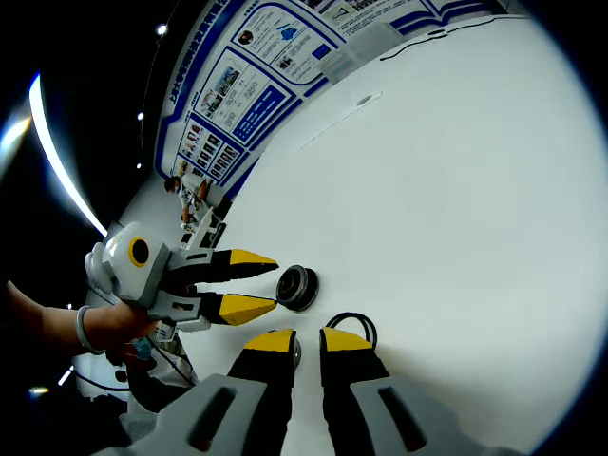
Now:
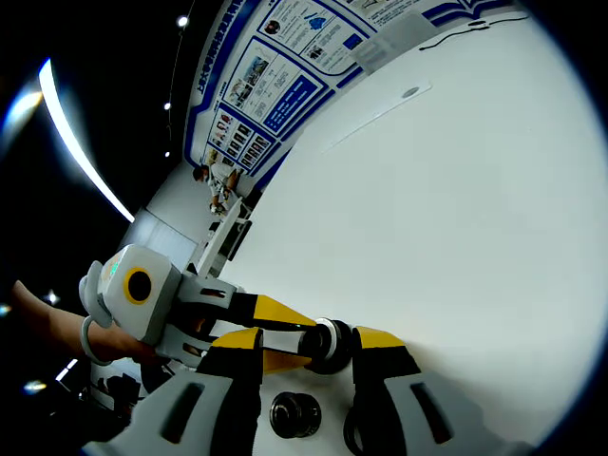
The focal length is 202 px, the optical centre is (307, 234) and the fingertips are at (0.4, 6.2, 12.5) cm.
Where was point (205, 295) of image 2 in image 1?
[190, 260]
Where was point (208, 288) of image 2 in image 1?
[192, 254]
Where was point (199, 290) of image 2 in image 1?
[185, 257]
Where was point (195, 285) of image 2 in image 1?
[181, 255]
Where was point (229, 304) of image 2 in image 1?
[210, 260]
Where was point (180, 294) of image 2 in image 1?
[169, 263]
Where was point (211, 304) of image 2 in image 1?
[196, 264]
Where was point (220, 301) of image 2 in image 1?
[203, 260]
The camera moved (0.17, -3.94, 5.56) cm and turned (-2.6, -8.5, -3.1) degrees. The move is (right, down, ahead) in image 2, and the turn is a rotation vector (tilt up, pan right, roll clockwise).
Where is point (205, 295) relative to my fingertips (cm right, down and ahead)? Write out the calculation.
Same point in image 1: (190, 260)
Lens distortion: too large to triangulate
Depth ~ 14.6 cm
Right of the camera ~ -8.4 cm
Down from the camera ~ 5.0 cm
Offset = (right, down, depth) - fingertips = (-8.4, 5.0, 14.6) - (0.4, 6.2, 12.5) = (-8.8, -1.2, 2.1) cm
Between the fingers? no
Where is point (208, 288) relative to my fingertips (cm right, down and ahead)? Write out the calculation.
Same point in image 1: (192, 254)
Lens distortion: too large to triangulate
Depth ~ 15.1 cm
Right of the camera ~ -8.3 cm
Down from the camera ~ 4.5 cm
Offset = (right, down, depth) - fingertips = (-8.3, 4.5, 15.1) - (0.4, 6.2, 12.5) = (-8.7, -1.7, 2.6) cm
Between the fingers? no
